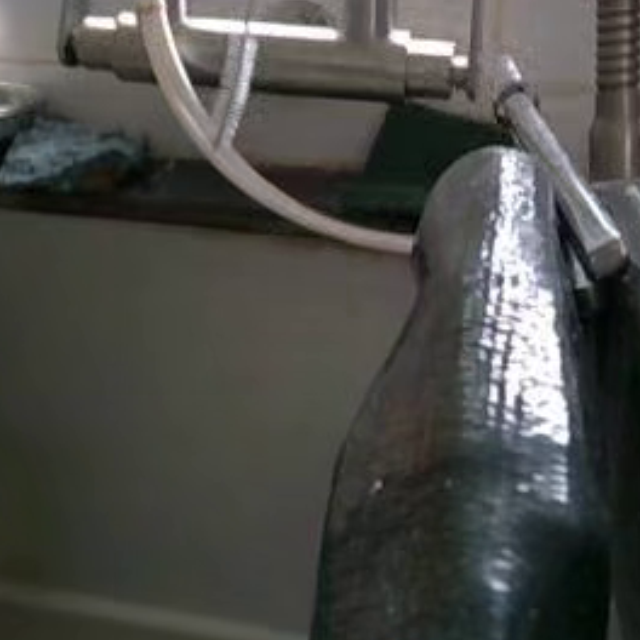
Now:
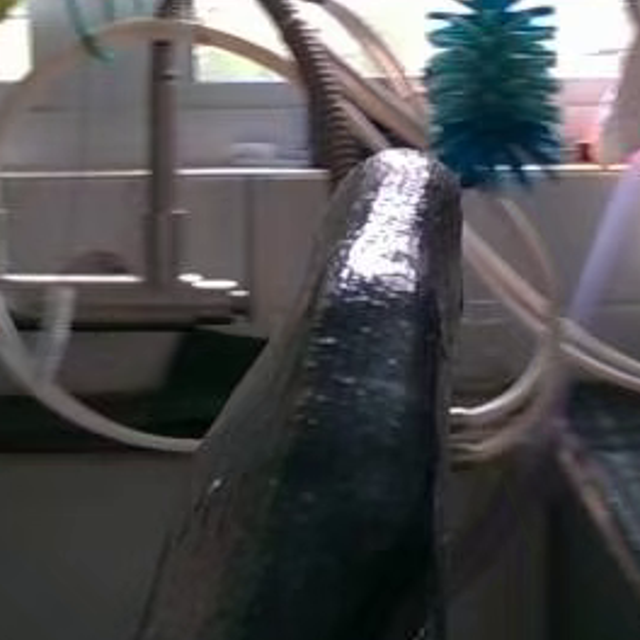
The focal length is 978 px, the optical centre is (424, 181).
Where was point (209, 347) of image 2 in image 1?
[418, 126]
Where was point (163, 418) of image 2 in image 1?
[358, 204]
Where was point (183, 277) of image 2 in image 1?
[392, 36]
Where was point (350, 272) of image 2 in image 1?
moved
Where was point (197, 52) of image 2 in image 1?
out of view
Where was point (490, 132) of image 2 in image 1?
out of view
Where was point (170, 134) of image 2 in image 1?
out of view
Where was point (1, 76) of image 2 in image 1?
out of view
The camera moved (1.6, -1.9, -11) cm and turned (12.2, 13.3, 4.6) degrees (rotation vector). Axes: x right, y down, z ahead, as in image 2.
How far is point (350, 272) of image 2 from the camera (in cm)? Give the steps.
In image 1: it moved, so can't triangulate
Depth: about 7.4 cm
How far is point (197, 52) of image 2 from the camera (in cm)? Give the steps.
In image 1: out of view, so can't triangulate
Depth: about 51.9 cm
